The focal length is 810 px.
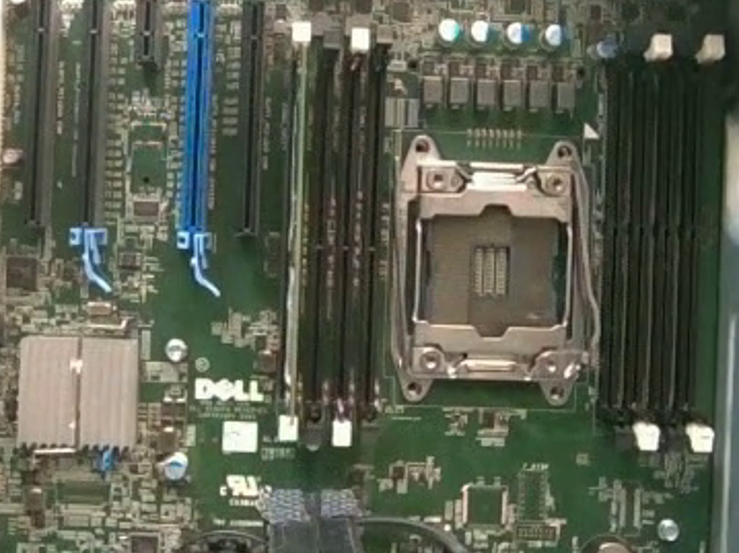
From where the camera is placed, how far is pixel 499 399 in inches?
13.18

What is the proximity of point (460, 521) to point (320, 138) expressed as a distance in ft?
0.531

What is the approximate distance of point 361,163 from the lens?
12.62 inches

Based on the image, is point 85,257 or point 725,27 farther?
point 725,27

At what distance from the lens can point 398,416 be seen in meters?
0.330

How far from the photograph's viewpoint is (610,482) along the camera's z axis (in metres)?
0.343

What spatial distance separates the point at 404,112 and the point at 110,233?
0.126 metres

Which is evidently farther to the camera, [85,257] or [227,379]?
[227,379]

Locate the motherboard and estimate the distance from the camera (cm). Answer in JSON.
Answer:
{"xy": [515, 475], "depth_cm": 33.7}

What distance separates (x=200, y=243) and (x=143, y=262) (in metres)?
0.028

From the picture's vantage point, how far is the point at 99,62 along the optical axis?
30.2cm

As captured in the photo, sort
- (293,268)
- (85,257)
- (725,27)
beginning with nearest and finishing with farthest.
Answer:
1. (85,257)
2. (293,268)
3. (725,27)

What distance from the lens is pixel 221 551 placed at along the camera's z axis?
31.9 cm

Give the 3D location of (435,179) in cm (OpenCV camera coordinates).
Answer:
(2.5, -3.8, 32.3)

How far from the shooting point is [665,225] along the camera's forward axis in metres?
0.335

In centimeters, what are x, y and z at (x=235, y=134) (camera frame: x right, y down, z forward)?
(-5.3, -5.6, 31.5)

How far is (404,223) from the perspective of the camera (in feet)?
1.061

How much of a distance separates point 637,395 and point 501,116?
0.123 metres
